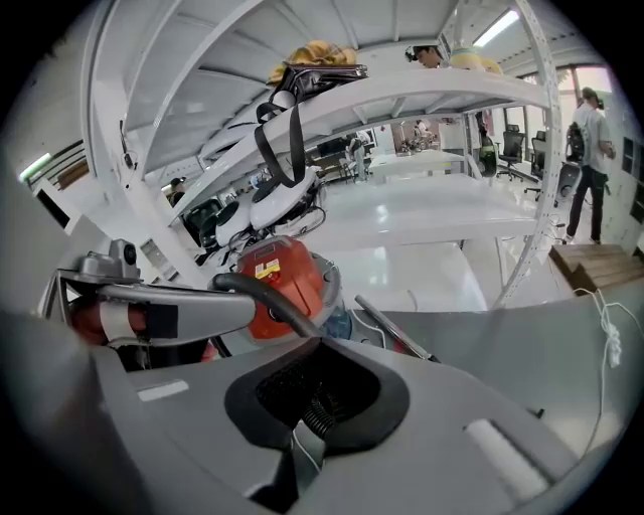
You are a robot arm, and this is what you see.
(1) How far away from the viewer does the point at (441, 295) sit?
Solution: Approx. 0.646 m.
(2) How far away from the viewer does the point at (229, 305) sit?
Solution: Approx. 0.088 m.
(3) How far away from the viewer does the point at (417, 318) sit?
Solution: Approx. 0.511 m.
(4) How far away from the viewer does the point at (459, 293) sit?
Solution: Approx. 0.613 m.
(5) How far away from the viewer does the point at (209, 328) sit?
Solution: Approx. 0.077 m.
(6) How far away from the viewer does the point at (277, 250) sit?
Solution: Approx. 0.386 m.
